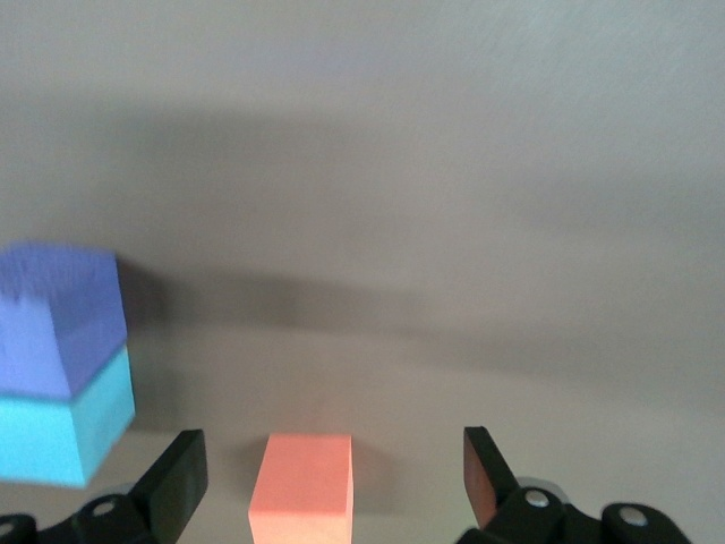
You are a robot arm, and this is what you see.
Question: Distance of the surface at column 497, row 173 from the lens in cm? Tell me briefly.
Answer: 23 centimetres, roughly.

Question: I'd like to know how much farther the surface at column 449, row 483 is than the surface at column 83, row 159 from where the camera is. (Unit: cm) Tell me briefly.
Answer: Around 10 centimetres, I think.

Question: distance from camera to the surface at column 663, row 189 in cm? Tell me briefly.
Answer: Maybe 23 centimetres.

